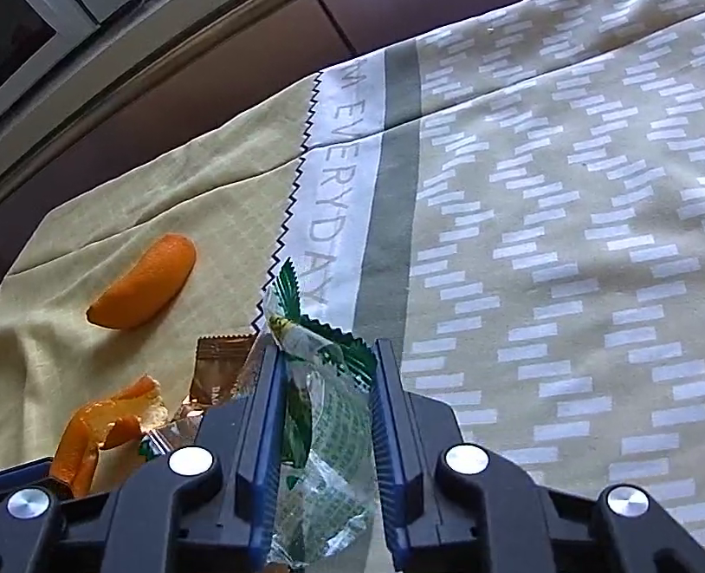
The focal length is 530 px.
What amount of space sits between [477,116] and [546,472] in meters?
0.167

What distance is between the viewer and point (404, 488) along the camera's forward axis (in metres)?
0.078

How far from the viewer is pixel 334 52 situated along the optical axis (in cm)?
55.9

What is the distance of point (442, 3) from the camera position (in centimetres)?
52.1

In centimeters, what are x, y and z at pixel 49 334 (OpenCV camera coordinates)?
(-19.5, 3.5, 30.6)

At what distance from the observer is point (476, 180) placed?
0.700 ft

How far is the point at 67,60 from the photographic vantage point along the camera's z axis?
0.706 metres

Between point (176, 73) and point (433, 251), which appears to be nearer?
point (433, 251)

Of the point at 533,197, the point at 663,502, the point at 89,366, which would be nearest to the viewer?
the point at 663,502

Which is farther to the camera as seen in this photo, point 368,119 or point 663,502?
point 368,119

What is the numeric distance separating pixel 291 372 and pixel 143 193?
318mm

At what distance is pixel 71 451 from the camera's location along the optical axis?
19.6cm

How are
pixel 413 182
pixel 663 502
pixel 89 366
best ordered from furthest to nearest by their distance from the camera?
pixel 89 366
pixel 413 182
pixel 663 502

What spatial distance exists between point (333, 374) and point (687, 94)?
0.179 metres

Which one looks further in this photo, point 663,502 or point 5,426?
point 5,426

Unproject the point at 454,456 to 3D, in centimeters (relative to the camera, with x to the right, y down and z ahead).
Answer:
(1.7, 2.8, 8.2)

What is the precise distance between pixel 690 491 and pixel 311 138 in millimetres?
255

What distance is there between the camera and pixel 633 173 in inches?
6.79

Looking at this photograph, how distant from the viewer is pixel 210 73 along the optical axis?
562mm

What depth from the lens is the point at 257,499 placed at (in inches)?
2.97

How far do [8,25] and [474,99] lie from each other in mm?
794

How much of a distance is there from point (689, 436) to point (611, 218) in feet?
0.267

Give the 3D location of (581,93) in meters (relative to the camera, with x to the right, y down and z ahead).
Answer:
(0.103, -0.083, 0.209)
